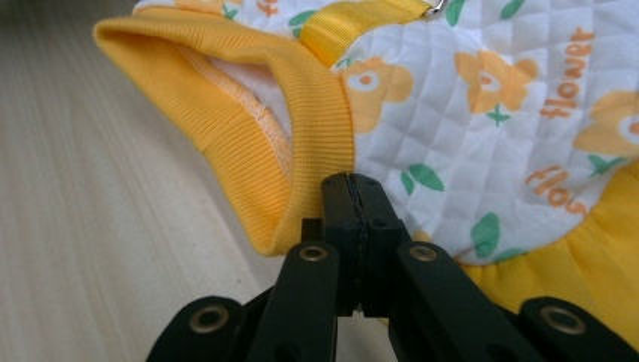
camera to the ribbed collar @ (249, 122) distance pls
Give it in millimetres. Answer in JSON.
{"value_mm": 101}
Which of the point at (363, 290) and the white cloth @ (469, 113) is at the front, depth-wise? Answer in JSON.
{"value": "point at (363, 290)"}
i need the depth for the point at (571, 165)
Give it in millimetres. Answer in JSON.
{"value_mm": 94}
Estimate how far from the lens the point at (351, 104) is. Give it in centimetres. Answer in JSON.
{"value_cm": 9.3}
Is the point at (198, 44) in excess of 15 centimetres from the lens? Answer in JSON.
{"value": false}
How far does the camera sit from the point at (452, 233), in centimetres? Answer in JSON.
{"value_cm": 9.5}
